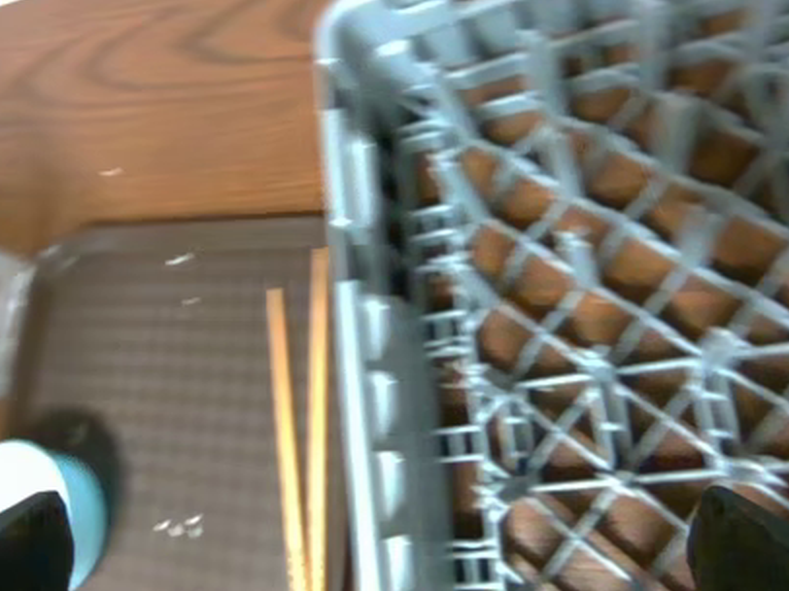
Question: Splitting the picture with one vertical line so the light blue cup at (12, 471) and the wooden chopstick at (276, 315) land on different sides, which side gets the light blue cup at (12, 471): right or left?
Options: left | right
Answer: left

Question: For a person facing the camera, which one is on their left, the wooden chopstick at (276, 315) or the light blue cup at (12, 471)?
Options: the light blue cup | the wooden chopstick
Answer: the wooden chopstick

Question: Which has less clearance from the photo's top edge, the light blue cup at (12, 471) or the wooden chopstick at (276, 315)?
Options: the light blue cup | the wooden chopstick
Answer: the wooden chopstick

